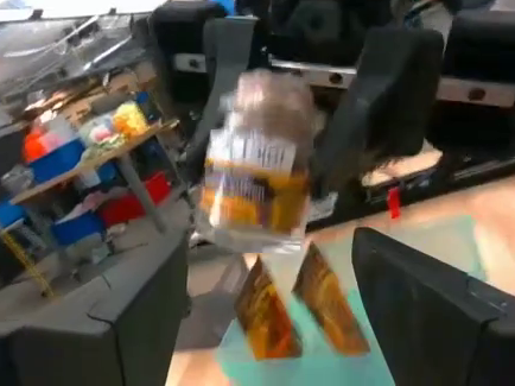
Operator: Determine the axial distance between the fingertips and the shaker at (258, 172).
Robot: Roughly 2.3 centimetres
